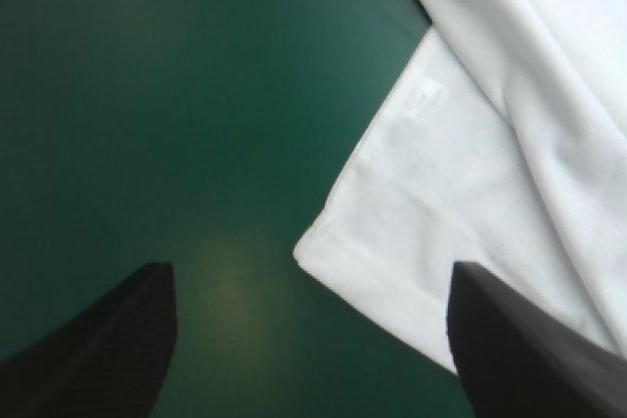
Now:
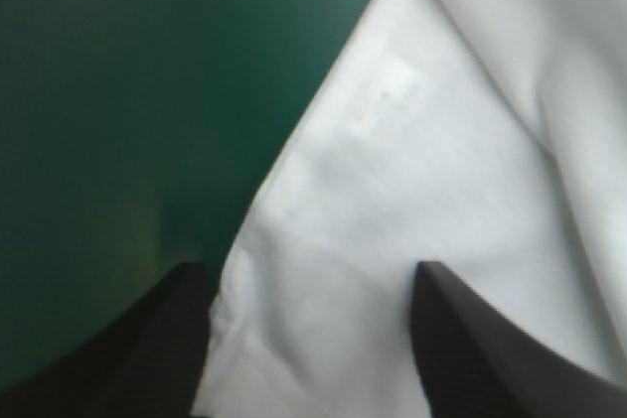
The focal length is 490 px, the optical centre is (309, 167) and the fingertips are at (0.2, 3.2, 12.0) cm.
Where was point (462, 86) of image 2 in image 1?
[464, 92]
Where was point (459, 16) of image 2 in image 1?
[461, 56]
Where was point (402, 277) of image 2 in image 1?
[435, 197]
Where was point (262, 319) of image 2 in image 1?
[351, 217]
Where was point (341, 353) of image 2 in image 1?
[398, 238]
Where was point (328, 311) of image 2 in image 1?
[391, 214]
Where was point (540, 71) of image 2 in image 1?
[504, 83]
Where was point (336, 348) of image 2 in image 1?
[395, 235]
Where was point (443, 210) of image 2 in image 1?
[457, 159]
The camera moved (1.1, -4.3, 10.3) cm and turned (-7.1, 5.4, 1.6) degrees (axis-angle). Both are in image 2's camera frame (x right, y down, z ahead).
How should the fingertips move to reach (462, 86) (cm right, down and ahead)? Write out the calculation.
In image 1: (464, 92)
Lens distortion: small
Corrected for the turn = (464, 92) rotated by (7.1, -5.4, -1.6) degrees = (415, 27)
Parallax in y = 27 - 86 = -59 px
Pixels from centre = 27 - 167 = -140 px
Depth = (focal length * move down - pixels from centre * move ahead) / parallax = (490 * (-4.3) - (-140) * 10.3) / (-59) = (-2107 - (-1442)) / (-59) = -665 / (-59) = 11.3 cm
Right of the camera = (x - centre x) * depth / focal length = (462 - 309) * 11.3 / 490 = 3.5 cm
Down from the camera = (y - centre y) * depth / focal length = (86 - 167) * 11.3 / 490 = -1.9 cm
Offset = (right, down, depth) - fingertips = (3.5, -1.9, 11.3) - (0.2, 3.2, 12.0) = (3.3, -5.1, -0.7) cm
Would closing now pinch that exact spot? no
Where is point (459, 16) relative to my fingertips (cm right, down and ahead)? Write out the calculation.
In image 1: (461, 56)
Lens distortion: small
Corrected for the turn = (461, 56) rotated by (7.1, -5.4, -1.6) degrees = (412, -10)
Parallax in x = 412 - 459 = -47 px
Pixels from centre = 412 - 309 = 103 px
Depth = (focal length * move right - pixels from centre * move ahead) / parallax = (490 * 1.1 - 103 * 10.3) / (-47) = (539 - 1060.9) / (-47) = -521.9 / (-47) = 11.1 cm
Right of the camera = (x - centre x) * depth / focal length = (459 - 309) * 11.1 / 490 = 3.4 cm
Down from the camera = (y - centre y) * depth / focal length = (16 - 167) * 11.1 / 490 = -3.4 cm
Offset = (right, down, depth) - fingertips = (3.4, -3.4, 11.1) - (0.2, 3.2, 12.0) = (3.2, -6.6, -0.9) cm
Would closing now pinch that exact spot? no
